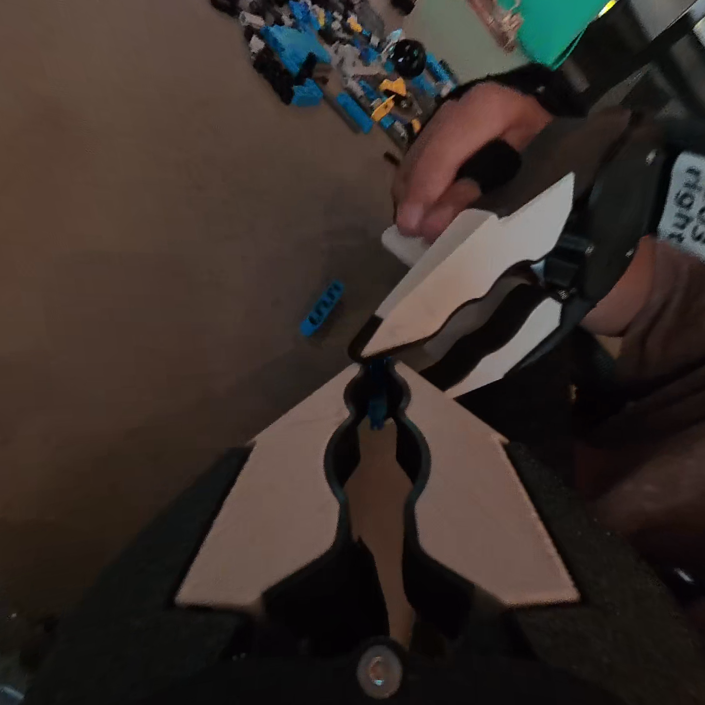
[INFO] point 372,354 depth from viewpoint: 13.7 cm.
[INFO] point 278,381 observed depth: 18.2 cm.
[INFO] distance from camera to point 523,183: 14.0 cm.
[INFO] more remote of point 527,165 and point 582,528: Point 527,165.
